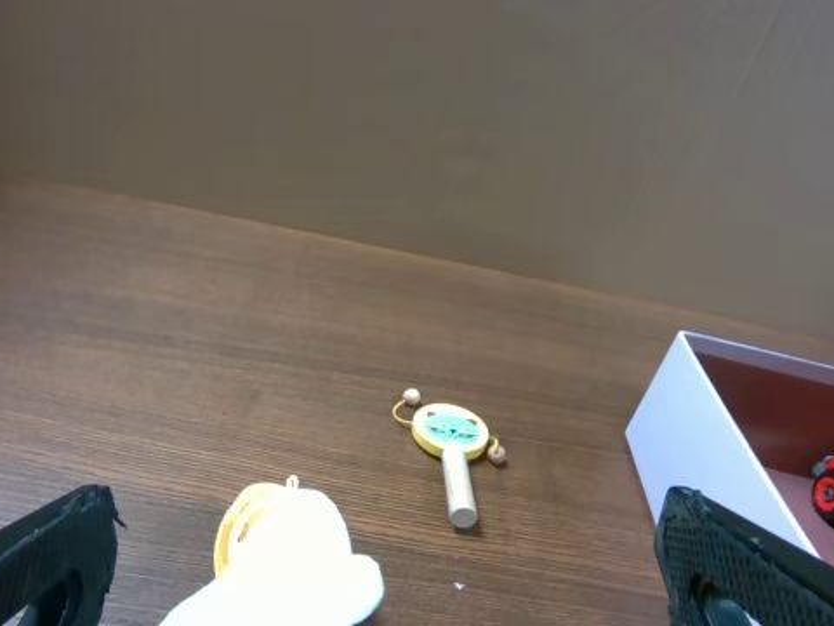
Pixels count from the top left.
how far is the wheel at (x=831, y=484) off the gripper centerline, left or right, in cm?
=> 28.7 centimetres to the right or so.
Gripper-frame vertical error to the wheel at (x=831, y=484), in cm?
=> It's 18.8 centimetres down.
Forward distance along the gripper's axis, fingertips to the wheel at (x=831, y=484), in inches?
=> 8.2 inches or so.
